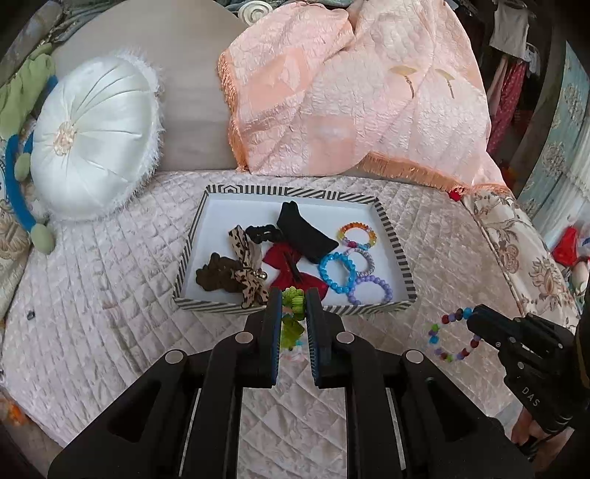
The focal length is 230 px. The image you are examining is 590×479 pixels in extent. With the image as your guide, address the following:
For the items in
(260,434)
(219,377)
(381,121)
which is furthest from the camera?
(381,121)

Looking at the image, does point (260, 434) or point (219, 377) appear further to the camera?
point (260, 434)

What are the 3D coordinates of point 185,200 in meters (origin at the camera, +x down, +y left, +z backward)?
(-0.081, 0.212, -0.414)

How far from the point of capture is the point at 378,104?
0.40m

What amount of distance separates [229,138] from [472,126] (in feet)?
2.18

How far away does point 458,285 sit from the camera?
0.35 meters

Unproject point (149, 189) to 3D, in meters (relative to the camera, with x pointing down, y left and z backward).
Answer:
(-0.115, 0.316, -0.425)

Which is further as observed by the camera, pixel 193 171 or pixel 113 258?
pixel 193 171

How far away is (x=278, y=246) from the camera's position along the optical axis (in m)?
0.34

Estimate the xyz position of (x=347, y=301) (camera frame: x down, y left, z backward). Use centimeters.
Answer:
(8.5, -7.9, -30.8)

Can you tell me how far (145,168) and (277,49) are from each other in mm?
355

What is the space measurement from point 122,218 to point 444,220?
726mm

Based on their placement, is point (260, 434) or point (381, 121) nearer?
point (260, 434)

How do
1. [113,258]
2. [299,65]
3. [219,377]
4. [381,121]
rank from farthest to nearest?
[381,121]
[299,65]
[113,258]
[219,377]

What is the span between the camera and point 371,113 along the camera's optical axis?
409 mm

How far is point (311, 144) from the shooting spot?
18.30 inches

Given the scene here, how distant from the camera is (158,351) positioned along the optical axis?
22.8cm

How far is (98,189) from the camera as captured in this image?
306 millimetres

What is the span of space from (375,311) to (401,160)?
38.8 cm

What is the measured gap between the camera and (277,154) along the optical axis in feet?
1.59

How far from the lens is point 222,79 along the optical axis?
0.37m

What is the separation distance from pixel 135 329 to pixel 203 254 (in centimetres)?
15.6

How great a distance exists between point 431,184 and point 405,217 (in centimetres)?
22.2
